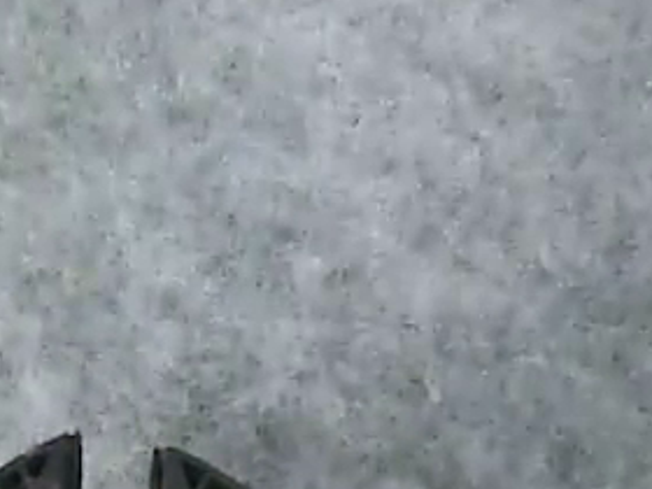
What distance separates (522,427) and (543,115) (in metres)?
0.049

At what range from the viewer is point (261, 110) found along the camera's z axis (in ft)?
0.537

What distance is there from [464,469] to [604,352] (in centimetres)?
2.8

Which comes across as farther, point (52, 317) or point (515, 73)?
point (515, 73)

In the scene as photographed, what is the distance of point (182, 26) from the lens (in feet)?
0.543

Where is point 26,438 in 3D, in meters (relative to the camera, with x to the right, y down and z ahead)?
(-0.043, 0.028, 0.145)

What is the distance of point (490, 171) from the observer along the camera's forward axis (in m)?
0.167

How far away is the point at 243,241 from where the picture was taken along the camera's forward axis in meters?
0.157

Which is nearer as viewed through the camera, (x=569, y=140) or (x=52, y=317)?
(x=52, y=317)

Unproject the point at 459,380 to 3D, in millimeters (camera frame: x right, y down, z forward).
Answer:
(20, 20, 157)

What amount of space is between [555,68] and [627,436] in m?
0.058

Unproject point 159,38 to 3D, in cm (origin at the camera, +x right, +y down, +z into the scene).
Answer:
(-2.6, -3.2, 16.4)

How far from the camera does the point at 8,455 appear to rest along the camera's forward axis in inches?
5.70

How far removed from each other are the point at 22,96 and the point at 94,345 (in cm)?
4.0

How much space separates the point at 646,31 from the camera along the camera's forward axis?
17.8 centimetres

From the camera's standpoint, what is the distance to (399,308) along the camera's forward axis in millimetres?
159

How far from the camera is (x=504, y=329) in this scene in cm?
16.0

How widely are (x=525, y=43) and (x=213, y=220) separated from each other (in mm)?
58

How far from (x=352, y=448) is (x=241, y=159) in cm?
4.7

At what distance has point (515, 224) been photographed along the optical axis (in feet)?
0.542
